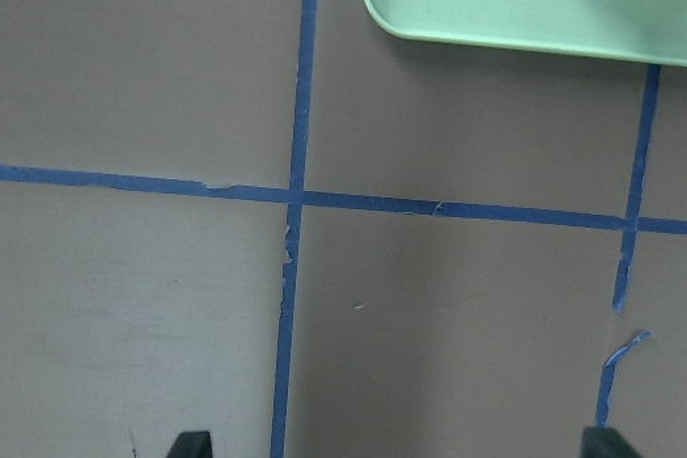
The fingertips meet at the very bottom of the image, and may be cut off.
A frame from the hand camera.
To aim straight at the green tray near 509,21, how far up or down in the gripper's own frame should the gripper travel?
Up 168 millimetres
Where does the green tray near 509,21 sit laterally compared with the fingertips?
Right 88 millimetres
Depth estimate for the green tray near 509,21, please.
408 millimetres
